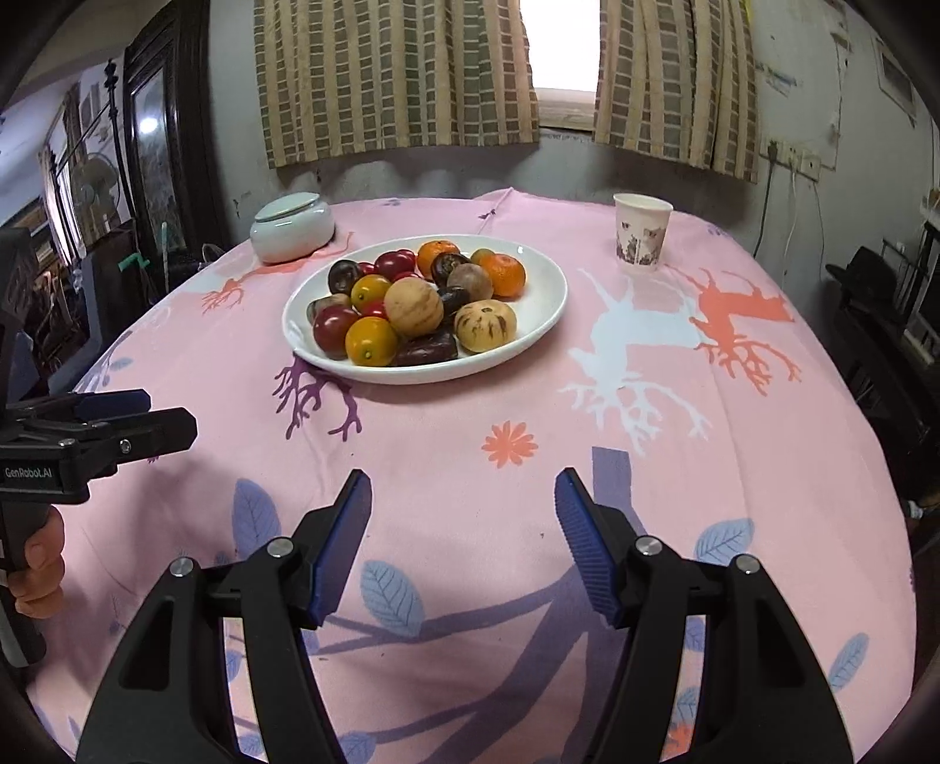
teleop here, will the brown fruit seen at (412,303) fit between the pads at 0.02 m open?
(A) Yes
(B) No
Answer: (B)
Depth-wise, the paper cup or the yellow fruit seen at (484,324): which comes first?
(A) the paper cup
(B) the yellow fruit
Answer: (B)
